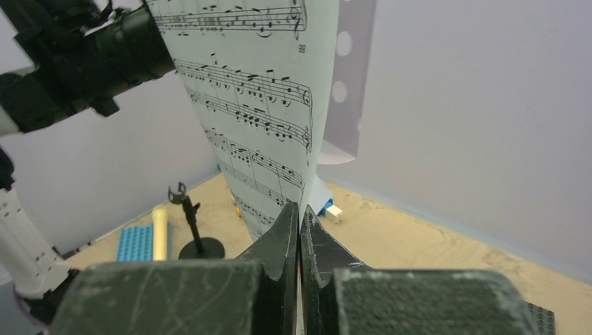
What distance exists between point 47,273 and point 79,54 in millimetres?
433

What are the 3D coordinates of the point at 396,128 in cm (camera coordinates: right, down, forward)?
(26.4, -12.2, 84.6)

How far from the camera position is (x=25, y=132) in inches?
12.56

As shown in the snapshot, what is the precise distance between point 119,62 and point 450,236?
0.834 meters

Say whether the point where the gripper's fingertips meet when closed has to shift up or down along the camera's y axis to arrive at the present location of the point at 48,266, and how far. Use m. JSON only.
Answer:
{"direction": "down", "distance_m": 0.136}

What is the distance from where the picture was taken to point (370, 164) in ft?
3.124

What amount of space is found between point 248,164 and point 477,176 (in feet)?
2.505

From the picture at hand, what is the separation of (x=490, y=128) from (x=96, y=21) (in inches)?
29.67

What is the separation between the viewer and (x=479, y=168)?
2.457 feet

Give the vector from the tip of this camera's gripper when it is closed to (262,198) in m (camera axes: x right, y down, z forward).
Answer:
(-0.019, -0.012, 0.015)

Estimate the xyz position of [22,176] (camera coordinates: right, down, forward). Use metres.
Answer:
(-0.653, 0.012, 0.701)

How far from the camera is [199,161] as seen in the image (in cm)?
109.3

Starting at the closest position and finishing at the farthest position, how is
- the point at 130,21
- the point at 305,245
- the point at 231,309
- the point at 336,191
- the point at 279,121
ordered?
the point at 231,309 → the point at 305,245 → the point at 279,121 → the point at 130,21 → the point at 336,191

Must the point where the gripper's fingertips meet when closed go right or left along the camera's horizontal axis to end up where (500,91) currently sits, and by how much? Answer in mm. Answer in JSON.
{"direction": "right", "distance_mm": 431}

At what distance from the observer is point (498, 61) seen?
62.2 centimetres

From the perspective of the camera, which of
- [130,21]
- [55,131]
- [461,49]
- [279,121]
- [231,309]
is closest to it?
[231,309]

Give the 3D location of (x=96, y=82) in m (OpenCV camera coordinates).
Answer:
(-0.198, -0.087, 0.290)

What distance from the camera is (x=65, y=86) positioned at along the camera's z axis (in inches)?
11.59

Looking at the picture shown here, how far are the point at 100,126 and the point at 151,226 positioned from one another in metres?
0.302

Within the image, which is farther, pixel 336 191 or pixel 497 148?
pixel 336 191

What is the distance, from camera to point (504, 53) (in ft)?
2.002

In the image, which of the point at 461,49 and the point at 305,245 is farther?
the point at 461,49

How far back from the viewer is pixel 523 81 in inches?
24.09

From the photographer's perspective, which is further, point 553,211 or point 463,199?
point 463,199

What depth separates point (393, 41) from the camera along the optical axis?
74.7cm

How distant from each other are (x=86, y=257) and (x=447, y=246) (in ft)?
3.097

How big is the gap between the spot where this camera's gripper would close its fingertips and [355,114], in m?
0.176
